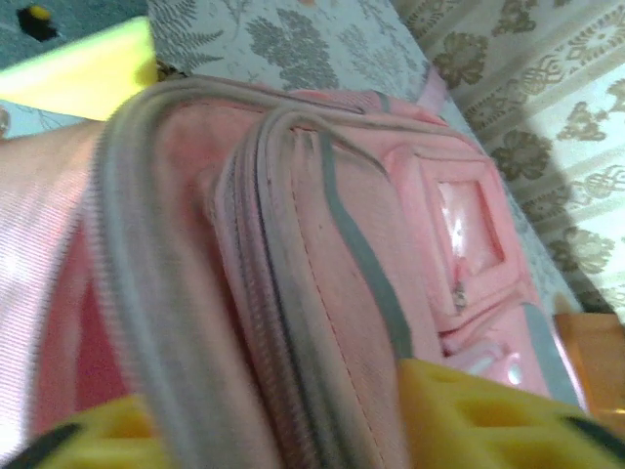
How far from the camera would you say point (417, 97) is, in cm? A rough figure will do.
Close to 43 cm.
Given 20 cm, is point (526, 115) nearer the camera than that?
no
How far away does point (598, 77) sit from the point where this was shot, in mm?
It's about 391 mm away.
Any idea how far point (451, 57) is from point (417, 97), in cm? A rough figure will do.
The distance is about 10 cm.
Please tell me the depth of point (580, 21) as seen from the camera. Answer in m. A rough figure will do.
Approximately 0.38 m.
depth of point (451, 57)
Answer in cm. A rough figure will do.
It's roughly 47 cm from the lens.
